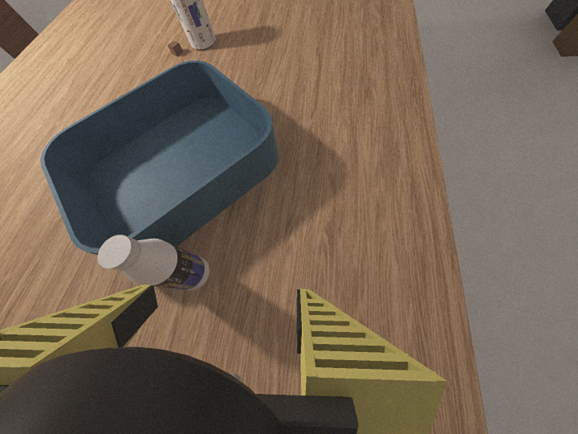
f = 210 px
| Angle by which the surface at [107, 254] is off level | 0 degrees |
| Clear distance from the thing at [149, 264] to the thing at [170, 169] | 30mm |
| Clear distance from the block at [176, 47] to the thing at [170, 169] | 185mm |
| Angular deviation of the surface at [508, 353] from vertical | 90 degrees |
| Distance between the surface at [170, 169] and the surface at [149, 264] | 242mm |
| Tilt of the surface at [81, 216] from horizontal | 90 degrees |
